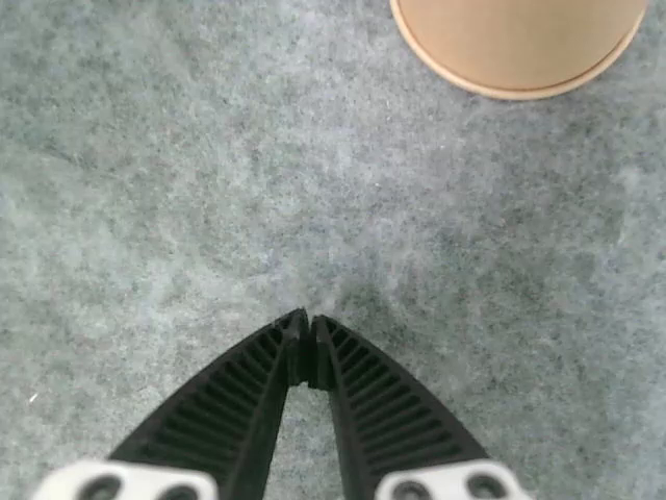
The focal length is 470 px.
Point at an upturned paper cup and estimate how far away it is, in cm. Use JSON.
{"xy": [518, 42], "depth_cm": 13.2}
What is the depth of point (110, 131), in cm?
14.2
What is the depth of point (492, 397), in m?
0.134
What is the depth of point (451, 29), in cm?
13.4
